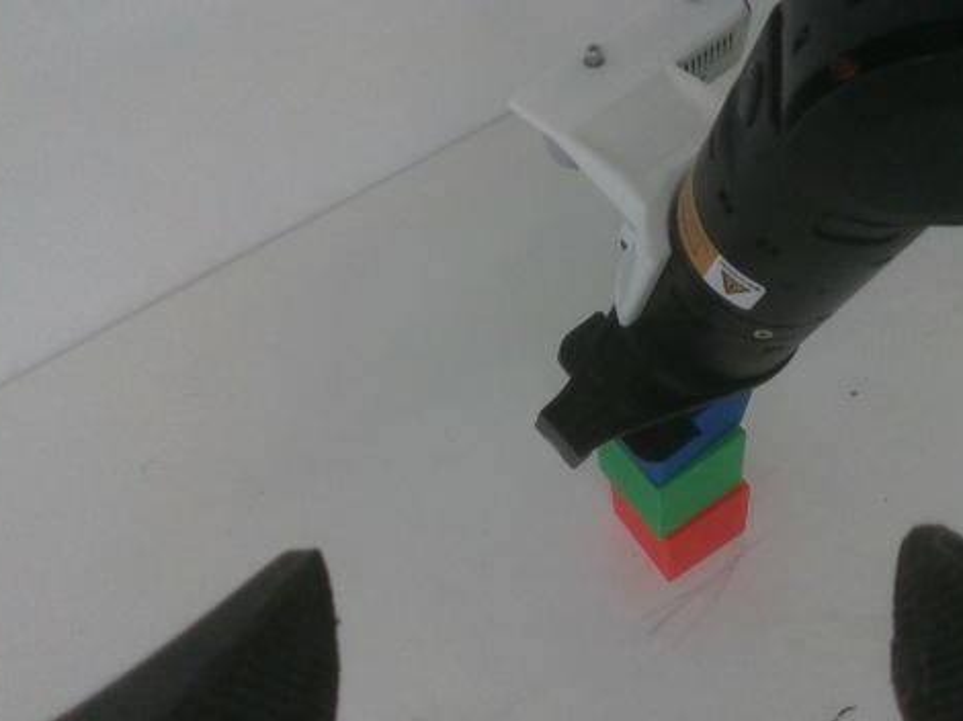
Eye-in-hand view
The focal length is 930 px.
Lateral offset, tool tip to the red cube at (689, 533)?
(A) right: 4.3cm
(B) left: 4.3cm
A
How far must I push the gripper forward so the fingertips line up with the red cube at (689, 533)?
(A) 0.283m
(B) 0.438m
A
